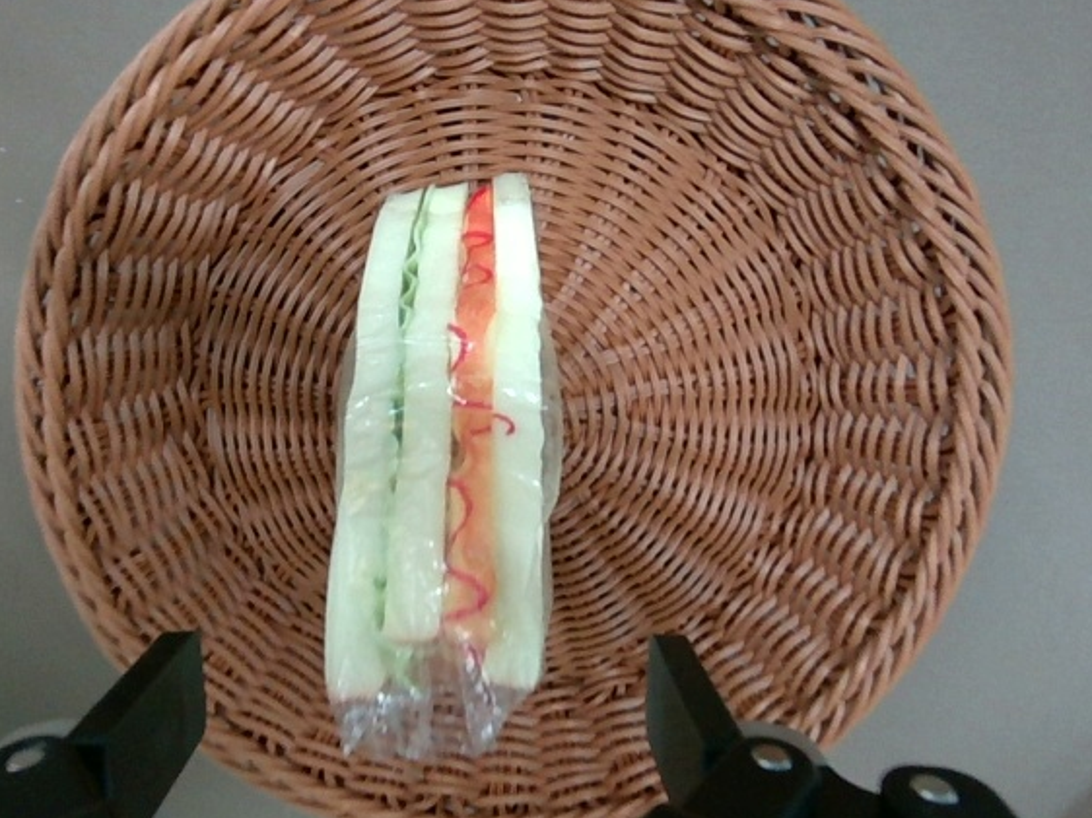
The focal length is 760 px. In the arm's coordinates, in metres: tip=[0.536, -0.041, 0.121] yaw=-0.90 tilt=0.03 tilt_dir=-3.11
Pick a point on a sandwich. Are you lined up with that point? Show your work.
Sandwich: at (443, 453)
Going straight down, the gripper lands at: (431, 645)
Offset right in the image ≈ 0.002 m
Offset up in the image ≈ 0.037 m
Image right, in the arm's axes = (cos(yaw), sin(yaw)) = (cos(-0.90), sin(-0.90)) = (0.622, -0.783)
Image up, in the arm's axes = (-sin(yaw), cos(yaw)) = (0.783, 0.622)
Move = offset right × image right + offset up × image up = 0.002 × (0.622, -0.783) + 0.037 × (0.783, 0.622) = (0.030, 0.021) m
Target = tip + move = (0.536, -0.041) + (0.030, 0.021) = (0.566, -0.020) m
Distance to move = √(0.030² + 0.021²) = 0.037 m
Lined up (within 0.02 m)? 0.037 ≥ 0.02, so no
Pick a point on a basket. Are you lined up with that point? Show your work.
Basket: at (774, 315)
Going straight down, the gripper lands at: (431, 645)
Offset right in the image ≈ 0.109 m
Offset up in the image ≈ 0.062 m
Image right, in the arm's axes = (cos(yaw), sin(yaw)) = (cos(-0.90), sin(-0.90)) = (0.622, -0.783)
Image up, in the arm's axes = (-sin(yaw), cos(yaw)) = (0.783, 0.622)
Move = offset right × image right + offset up × image up = 0.109 × (0.622, -0.783) + 0.062 × (0.783, 0.622) = (0.116, -0.047) m
Target = tip + move = (0.536, -0.041) + (0.116, -0.047) = (0.652, -0.088) m
Distance to move = √(0.116² + (-0.047)²) = 0.125 m
Lined up (within 0.02 m)? 0.125 ≥ 0.02, so no
